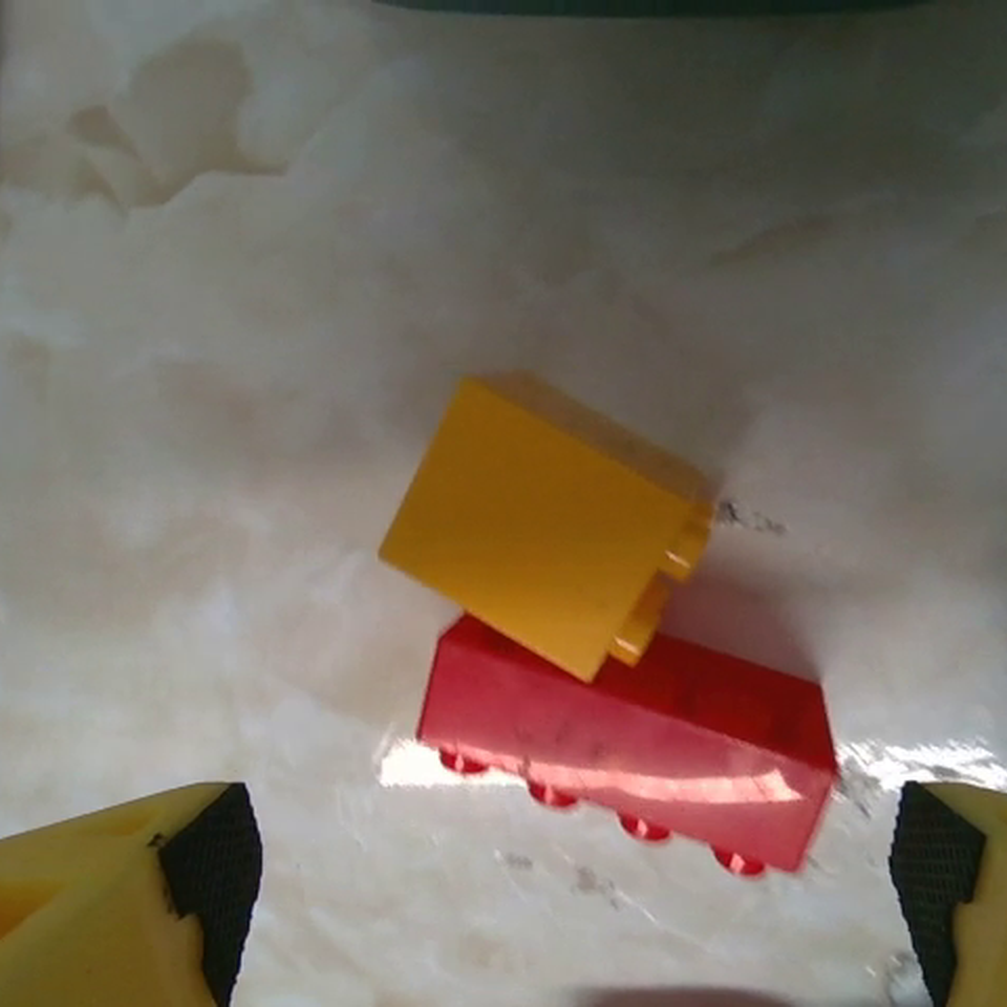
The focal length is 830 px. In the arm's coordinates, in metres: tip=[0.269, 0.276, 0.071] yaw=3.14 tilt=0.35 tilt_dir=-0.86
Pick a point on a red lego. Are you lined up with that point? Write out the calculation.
Red lego: pixel (701, 743)
Spot straight below the gripper: (627, 704)
Gap right in the image ≈ 0.012 m
Gap up in the image ≈ -0.005 m
Image right, in the arm's axes = (cos(yaw), sin(yaw)) = (cos(3.14), sin(3.14)) = (-1.000, 0.002)
Image up, in the arm's axes = (-sin(yaw), cos(yaw)) = (-0.002, -1.000)
Move = gap right * image right + gap up * image up = 0.012 * (-1.000, 0.002) + (-0.005) * (-0.002, -1.000) = (-0.012, 0.005) m
New position = tip + move = (0.269, 0.276) + (-0.012, 0.005) = (0.257, 0.281) m
Distance to move = sqrt((-0.012)^2 + 0.005^2) = 0.013 m
Lined up (within 0.02 m)? 0.013 < 0.02, so yes
